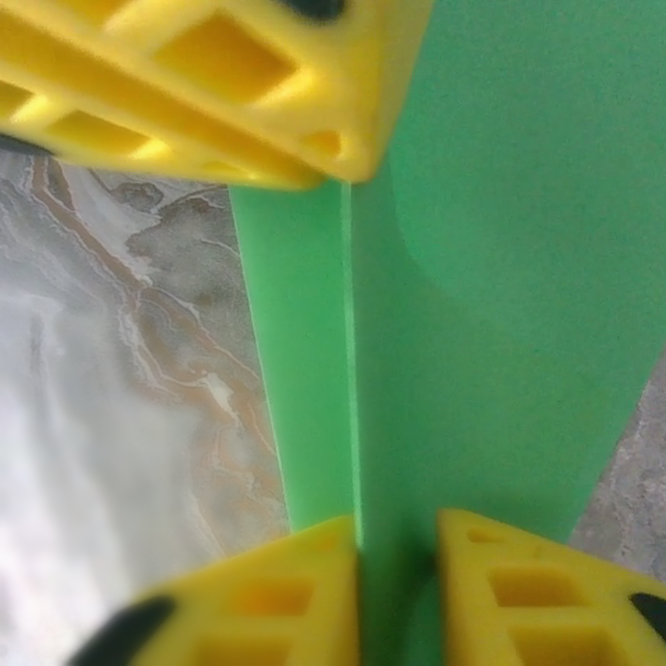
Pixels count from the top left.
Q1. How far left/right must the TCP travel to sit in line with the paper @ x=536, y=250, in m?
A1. Right: 0.027 metres.

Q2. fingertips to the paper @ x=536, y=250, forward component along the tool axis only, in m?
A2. About 0.035 metres.

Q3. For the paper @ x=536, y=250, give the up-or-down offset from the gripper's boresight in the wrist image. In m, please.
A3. Up: 0.041 metres.

